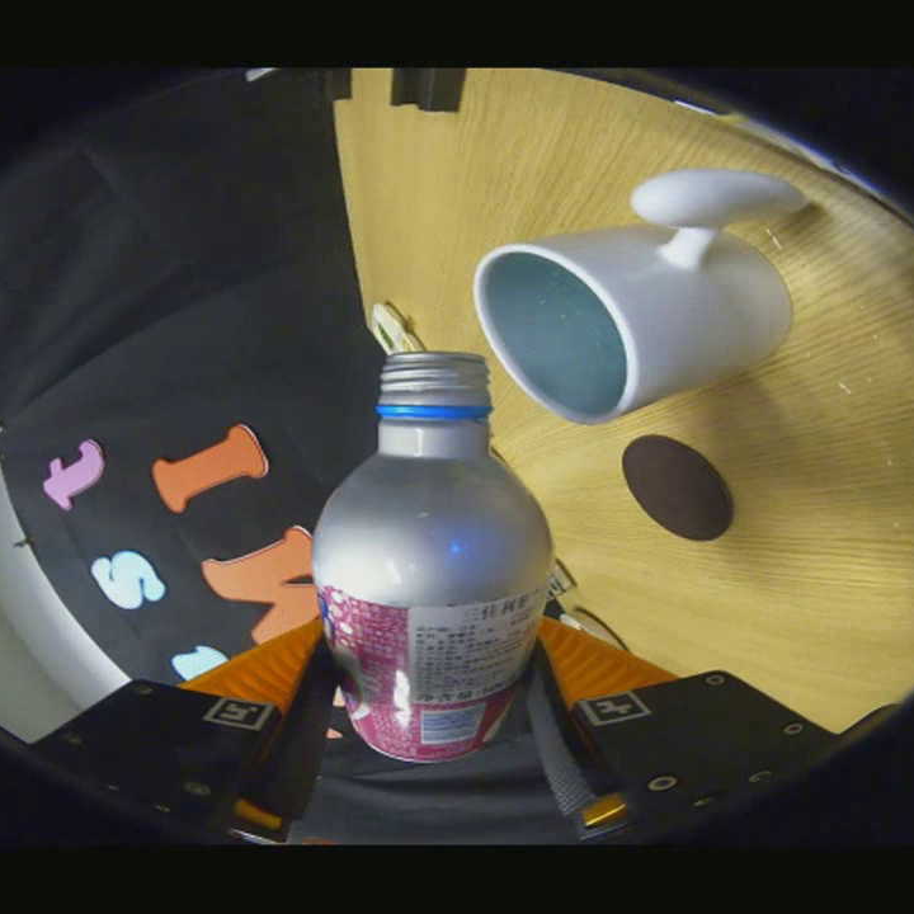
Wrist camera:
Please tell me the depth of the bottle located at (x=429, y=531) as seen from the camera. 8.7 centimeters.
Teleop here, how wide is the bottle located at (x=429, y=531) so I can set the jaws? 5.8 centimeters.
